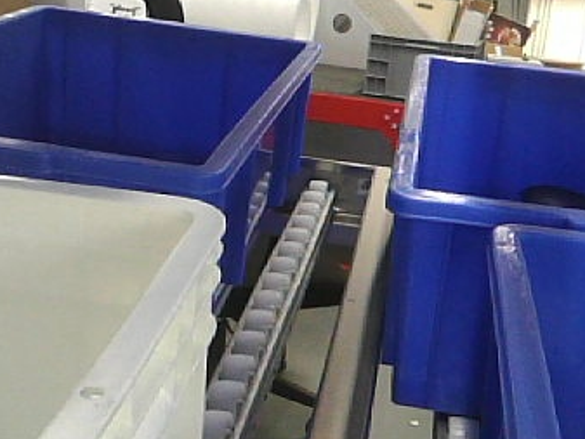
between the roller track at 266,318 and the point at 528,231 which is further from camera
The roller track at 266,318 is farther.
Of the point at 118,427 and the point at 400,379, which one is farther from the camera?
Looks like the point at 400,379.
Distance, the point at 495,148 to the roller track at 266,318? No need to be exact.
They're about 18 inches apart.
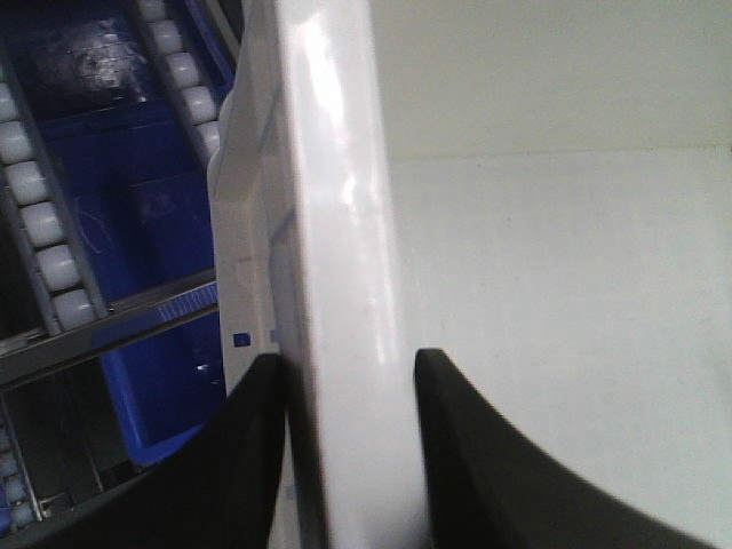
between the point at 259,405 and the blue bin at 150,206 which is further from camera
The blue bin at 150,206 is farther.
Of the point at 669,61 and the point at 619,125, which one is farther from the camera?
Looks like the point at 619,125.
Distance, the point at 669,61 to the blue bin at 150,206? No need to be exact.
They're about 31 inches apart.
